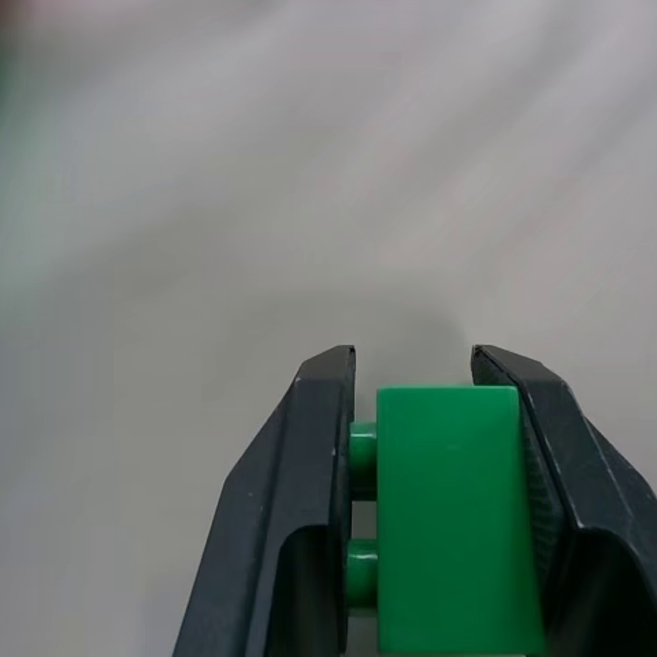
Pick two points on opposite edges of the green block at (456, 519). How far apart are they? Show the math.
Real size: about 2.0 cm
Edge pixels: (377, 522), (530, 518)
Size in pixels = sqrt((530 - 377)^2 + (522 - 518)^2) = 153 px
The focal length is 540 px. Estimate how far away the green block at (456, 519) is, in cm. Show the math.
Depth = focal length * real size / size in pixels = 540 * 2.0 / 153 = 7.1 cm
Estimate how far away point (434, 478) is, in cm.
7.2
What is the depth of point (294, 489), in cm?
6.4
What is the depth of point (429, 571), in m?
0.069
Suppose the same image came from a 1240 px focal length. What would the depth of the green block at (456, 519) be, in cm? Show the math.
Depth = focal length * real size / size in pixels = 1240 * 2.0 / 153 = 16.2 cm
